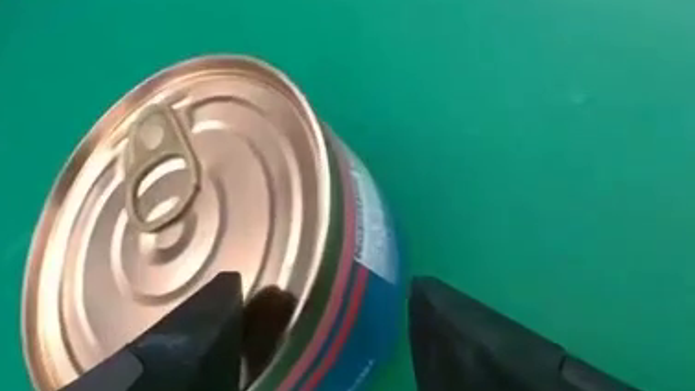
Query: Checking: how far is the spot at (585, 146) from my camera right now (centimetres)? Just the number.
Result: 13
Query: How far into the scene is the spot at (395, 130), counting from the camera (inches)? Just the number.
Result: 6
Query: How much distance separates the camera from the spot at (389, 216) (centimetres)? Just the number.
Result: 14
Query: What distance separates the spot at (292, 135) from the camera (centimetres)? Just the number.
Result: 12
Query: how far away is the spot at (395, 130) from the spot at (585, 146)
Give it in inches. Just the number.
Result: 2
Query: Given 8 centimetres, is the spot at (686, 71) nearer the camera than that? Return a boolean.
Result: False
